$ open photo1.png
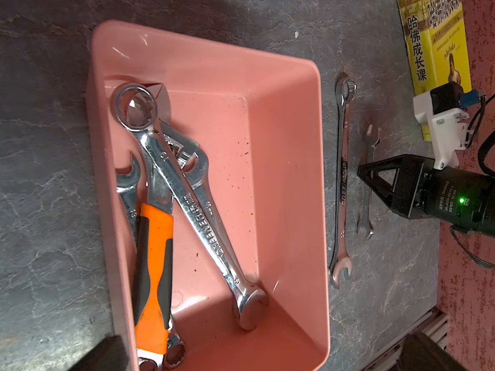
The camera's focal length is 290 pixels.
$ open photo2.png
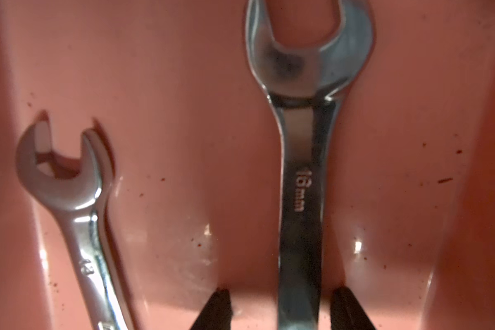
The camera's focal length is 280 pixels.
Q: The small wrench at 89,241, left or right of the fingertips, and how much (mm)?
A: 61 left
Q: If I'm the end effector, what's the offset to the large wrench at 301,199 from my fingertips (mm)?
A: 6 right / 37 up / 5 forward
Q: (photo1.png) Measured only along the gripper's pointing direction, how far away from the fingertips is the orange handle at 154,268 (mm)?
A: 99
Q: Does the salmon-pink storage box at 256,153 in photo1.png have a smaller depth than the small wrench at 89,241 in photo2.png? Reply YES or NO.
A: NO
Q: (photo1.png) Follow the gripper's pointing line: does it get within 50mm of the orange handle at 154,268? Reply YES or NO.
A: NO
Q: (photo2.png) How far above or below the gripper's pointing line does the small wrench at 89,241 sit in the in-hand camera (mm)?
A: 22 up
